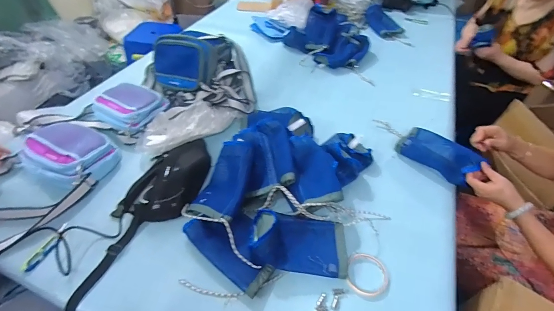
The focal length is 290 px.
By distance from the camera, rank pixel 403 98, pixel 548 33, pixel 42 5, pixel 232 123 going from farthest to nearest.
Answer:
pixel 42 5 > pixel 548 33 > pixel 403 98 > pixel 232 123

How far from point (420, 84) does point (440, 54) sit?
11.47 inches

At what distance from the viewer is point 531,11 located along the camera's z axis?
4.011ft

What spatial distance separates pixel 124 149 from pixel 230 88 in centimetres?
37.2

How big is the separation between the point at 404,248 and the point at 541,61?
1.18 m

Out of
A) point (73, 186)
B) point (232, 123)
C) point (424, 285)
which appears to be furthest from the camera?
point (232, 123)

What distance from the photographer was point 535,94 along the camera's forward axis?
4.976ft

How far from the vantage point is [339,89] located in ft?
3.68

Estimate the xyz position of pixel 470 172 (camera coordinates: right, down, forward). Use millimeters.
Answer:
(495, 45, 752)

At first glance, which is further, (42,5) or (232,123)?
(42,5)

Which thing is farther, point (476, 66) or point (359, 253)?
point (476, 66)

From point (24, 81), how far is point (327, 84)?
1637 millimetres

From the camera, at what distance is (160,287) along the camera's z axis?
1.900ft

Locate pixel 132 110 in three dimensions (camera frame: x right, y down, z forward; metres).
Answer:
(-0.429, -0.135, 0.869)

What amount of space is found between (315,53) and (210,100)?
56.3cm

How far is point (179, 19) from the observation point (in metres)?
2.31

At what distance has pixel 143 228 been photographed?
0.66 meters

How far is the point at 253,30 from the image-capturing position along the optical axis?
4.658 feet

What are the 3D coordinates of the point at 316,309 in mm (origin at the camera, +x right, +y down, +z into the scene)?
(76, 300, 572)

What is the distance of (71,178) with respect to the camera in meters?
0.72

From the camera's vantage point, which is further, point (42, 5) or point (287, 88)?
point (42, 5)

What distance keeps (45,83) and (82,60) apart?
32.6 cm

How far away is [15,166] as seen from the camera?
791 mm
